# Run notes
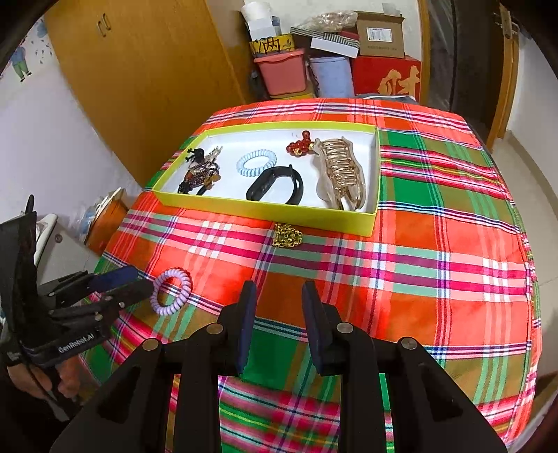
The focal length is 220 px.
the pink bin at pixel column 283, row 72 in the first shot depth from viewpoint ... 74 centimeters
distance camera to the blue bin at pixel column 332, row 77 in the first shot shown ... 77 centimeters
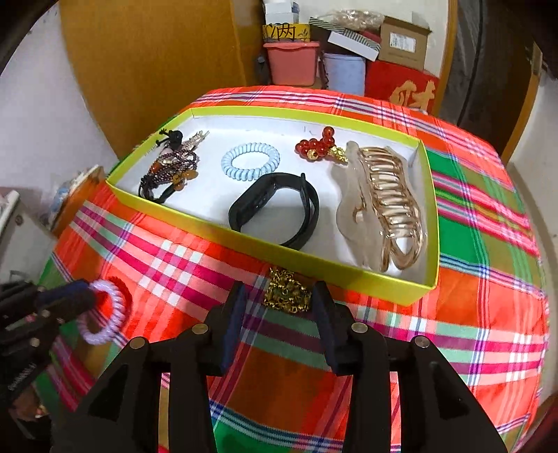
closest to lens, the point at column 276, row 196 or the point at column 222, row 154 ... the point at column 276, row 196
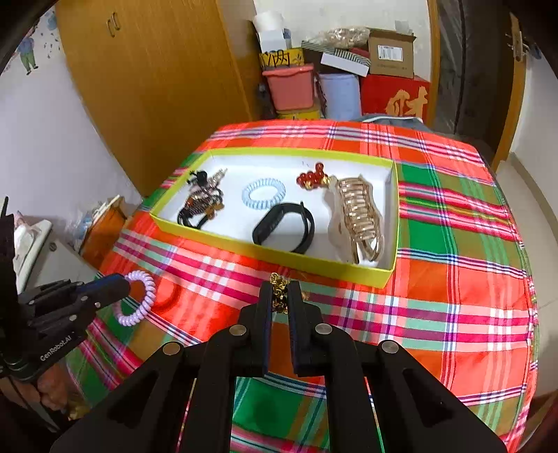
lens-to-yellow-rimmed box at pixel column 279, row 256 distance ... 18 centimeters
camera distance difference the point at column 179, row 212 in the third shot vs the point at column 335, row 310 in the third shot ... 10 centimeters
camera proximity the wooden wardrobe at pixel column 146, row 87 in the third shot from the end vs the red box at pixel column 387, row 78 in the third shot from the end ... the wooden wardrobe
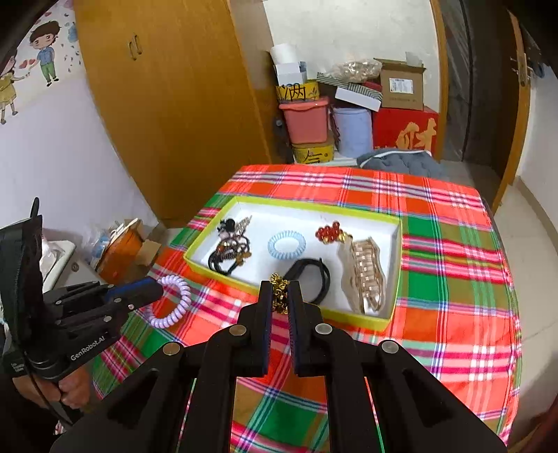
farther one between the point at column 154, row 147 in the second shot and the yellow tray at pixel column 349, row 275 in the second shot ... the point at column 154, row 147 in the second shot
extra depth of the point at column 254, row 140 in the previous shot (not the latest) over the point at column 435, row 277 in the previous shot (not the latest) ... 21 centimeters
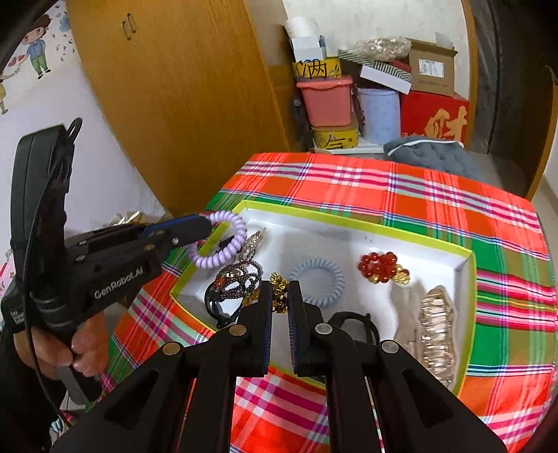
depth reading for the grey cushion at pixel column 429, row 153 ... 61 centimeters
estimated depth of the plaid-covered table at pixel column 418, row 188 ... 25 centimeters
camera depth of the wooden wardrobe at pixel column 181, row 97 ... 57 centimeters
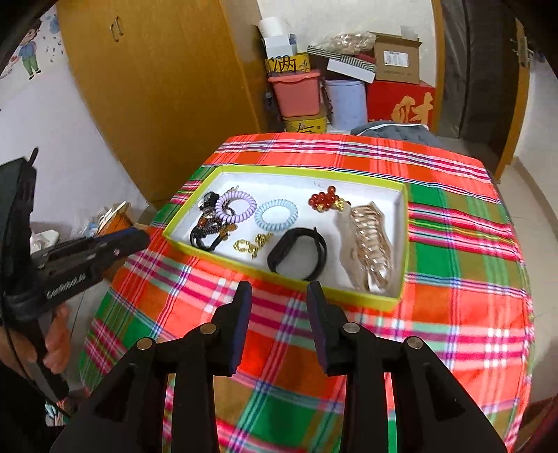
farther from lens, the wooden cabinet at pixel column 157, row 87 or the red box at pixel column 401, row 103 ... the red box
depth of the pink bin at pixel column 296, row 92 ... 77 centimeters
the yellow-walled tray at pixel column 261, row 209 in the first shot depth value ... 20 centimeters
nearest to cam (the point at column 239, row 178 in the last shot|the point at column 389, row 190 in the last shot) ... the point at column 389, row 190 in the last shot
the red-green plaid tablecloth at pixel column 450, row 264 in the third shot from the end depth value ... 22 centimeters
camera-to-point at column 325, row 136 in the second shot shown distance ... 17 centimeters
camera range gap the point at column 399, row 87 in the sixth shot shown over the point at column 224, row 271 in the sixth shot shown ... 49 centimeters
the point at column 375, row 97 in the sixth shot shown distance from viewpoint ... 80 centimeters
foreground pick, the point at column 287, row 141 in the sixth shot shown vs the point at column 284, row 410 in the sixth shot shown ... the point at column 284, row 410 in the sixth shot shown
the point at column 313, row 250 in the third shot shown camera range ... 20 centimeters
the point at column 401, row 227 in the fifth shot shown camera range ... 22 centimeters
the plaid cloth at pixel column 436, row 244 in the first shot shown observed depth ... 16 centimeters
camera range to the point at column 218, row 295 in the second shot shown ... 13 centimeters
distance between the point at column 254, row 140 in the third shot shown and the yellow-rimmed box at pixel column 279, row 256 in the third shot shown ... 28 centimeters
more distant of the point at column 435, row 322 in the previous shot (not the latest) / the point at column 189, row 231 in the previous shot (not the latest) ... the point at column 189, row 231 in the previous shot (not the latest)
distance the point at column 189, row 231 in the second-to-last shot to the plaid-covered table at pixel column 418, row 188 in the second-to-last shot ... 29 centimeters
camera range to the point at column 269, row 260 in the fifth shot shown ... 24 centimeters
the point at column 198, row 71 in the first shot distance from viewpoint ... 56 centimeters
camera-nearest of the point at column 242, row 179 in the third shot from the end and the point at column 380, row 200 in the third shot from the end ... the point at column 380, row 200 in the third shot from the end
